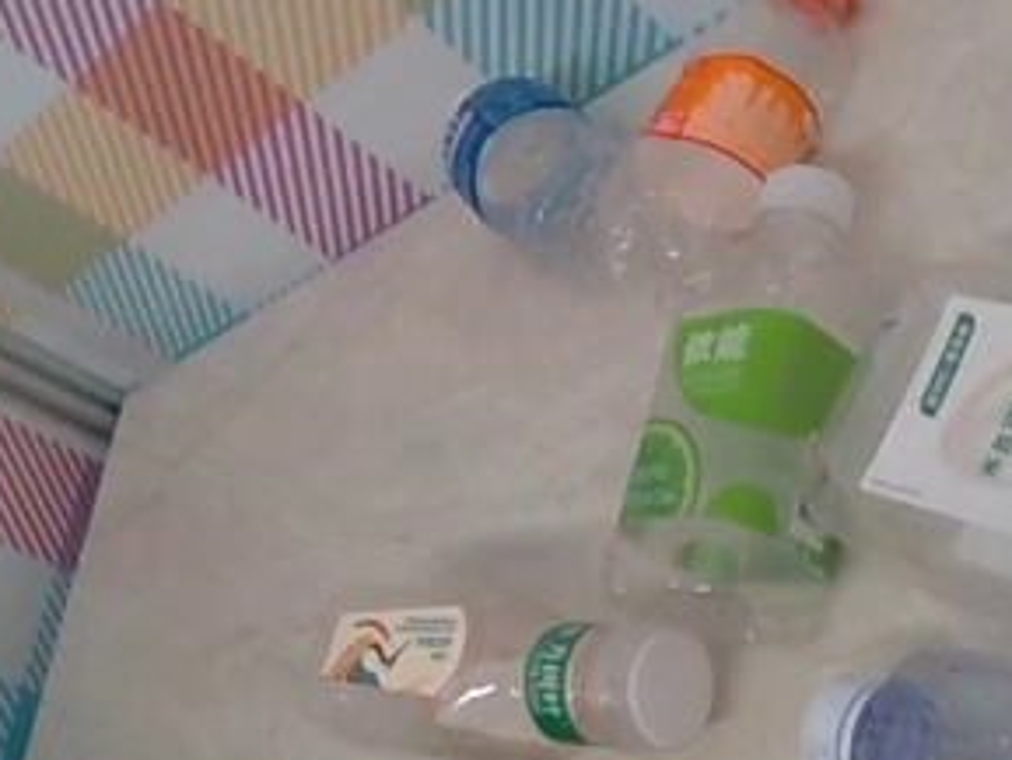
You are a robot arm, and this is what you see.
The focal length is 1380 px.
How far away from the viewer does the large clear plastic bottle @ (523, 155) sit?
Approximately 57.8 cm.

